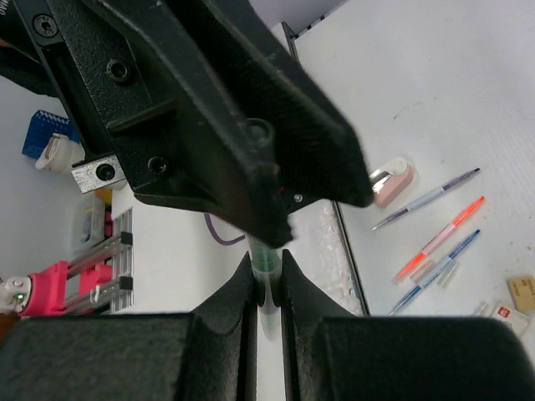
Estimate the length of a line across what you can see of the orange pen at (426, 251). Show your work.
Real size: about 14.2 cm
Endpoints: (394, 281), (484, 197)
Apparent size = sqrt((484 - 394)^2 + (281 - 197)^2) = 123 px
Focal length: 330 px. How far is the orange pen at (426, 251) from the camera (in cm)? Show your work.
Distance from the camera = focal length * real size / apparent size = 330 * 14.2 / 123 = 38.1 cm
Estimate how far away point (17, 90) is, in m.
2.19
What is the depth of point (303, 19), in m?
0.65
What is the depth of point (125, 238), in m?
0.77
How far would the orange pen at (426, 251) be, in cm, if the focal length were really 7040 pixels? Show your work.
Distance from the camera = focal length * real size / apparent size = 7040 * 14.2 / 123 = 812.7 cm
